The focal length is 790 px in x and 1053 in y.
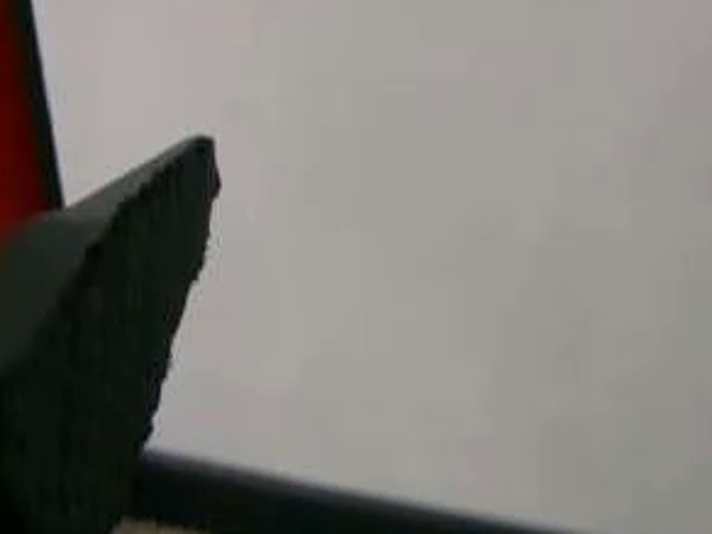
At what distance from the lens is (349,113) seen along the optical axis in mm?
503

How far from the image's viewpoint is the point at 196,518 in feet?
2.15

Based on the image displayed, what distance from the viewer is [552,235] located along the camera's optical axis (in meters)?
0.47

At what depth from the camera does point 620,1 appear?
41.7cm

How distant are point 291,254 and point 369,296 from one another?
0.06 meters

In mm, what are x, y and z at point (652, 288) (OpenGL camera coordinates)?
(178, -10, -459)

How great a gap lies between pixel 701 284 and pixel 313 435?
286 mm

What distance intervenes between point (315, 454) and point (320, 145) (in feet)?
0.59

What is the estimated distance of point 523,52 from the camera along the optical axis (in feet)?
1.47

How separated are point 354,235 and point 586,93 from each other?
0.17m

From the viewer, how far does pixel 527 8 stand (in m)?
0.44

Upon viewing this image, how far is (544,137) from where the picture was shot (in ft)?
1.50

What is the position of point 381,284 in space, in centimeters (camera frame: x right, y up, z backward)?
(1.9, -0.8, -53.2)

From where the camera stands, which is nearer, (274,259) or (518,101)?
(518,101)

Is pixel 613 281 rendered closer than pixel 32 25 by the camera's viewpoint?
Yes

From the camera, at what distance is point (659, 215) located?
1.458 ft

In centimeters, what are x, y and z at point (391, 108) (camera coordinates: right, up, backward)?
(2.3, 7.4, -49.0)

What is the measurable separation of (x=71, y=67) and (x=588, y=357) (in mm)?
384

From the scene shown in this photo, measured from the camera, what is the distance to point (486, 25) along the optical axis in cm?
45.0

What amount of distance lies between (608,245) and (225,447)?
1.048 ft

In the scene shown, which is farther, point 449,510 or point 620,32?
point 449,510
